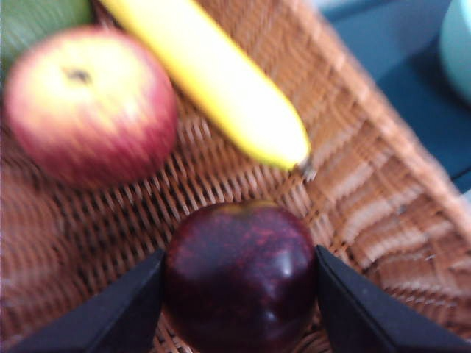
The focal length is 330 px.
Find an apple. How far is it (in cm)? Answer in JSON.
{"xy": [90, 106], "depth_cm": 13.1}
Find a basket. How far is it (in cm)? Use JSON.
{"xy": [380, 204], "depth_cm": 16.2}
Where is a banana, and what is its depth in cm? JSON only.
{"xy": [202, 59], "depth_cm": 17.3}
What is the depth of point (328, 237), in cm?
18.9
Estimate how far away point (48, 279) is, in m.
0.151
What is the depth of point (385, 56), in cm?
24.6
